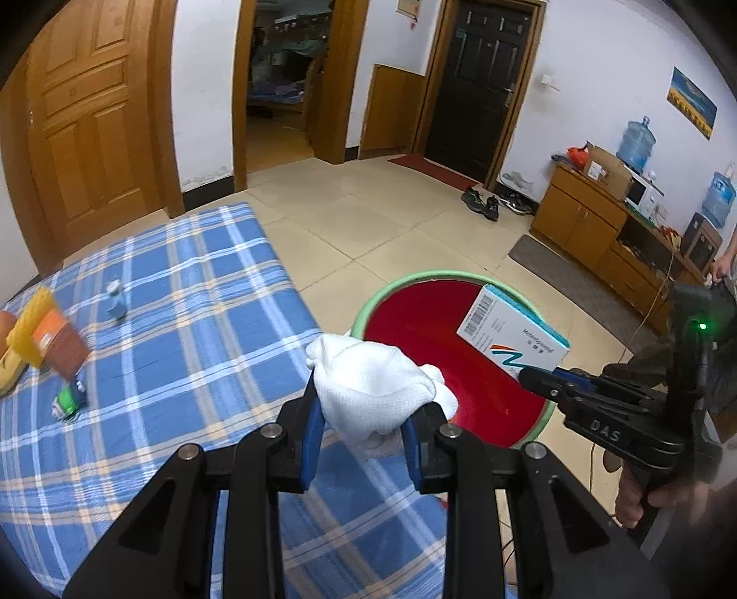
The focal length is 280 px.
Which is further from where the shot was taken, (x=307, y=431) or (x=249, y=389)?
(x=249, y=389)

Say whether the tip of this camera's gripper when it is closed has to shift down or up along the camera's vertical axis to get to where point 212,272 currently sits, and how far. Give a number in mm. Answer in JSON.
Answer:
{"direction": "up", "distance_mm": 70}

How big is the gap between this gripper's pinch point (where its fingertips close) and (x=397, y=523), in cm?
11.2

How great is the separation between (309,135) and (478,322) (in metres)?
3.110

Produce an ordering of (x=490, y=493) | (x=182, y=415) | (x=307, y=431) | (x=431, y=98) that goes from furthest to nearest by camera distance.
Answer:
(x=431, y=98)
(x=182, y=415)
(x=307, y=431)
(x=490, y=493)

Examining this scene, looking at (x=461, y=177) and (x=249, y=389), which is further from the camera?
(x=461, y=177)

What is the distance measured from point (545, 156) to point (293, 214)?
6.645 ft

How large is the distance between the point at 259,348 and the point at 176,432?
100 mm

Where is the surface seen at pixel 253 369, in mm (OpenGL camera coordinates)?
(-89, -51, -209)

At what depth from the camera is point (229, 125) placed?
48.29 inches

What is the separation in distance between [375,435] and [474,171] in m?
2.813

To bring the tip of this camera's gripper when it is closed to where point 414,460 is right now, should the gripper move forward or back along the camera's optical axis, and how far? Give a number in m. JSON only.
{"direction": "back", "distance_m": 0.059}

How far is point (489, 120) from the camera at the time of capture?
6.521 ft

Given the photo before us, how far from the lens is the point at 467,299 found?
0.372 m

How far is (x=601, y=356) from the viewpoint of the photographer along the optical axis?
1.034m

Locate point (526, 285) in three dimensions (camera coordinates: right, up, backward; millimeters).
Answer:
(840, 98, -1303)

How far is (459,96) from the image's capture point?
204.7 cm

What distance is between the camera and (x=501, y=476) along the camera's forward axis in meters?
0.063

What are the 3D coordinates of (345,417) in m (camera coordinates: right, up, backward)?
(-0.007, -0.040, -0.094)

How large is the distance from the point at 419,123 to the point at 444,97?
39.0cm

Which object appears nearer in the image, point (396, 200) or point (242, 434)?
point (242, 434)

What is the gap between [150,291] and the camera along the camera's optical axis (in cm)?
24.1

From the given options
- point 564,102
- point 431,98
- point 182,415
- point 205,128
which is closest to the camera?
point 182,415

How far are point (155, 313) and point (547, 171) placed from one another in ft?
8.463

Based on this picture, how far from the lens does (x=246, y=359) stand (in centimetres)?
21.4

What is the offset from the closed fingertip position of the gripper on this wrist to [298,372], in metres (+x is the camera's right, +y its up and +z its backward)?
(-0.052, -0.018, -0.084)

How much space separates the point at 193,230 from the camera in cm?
32.1
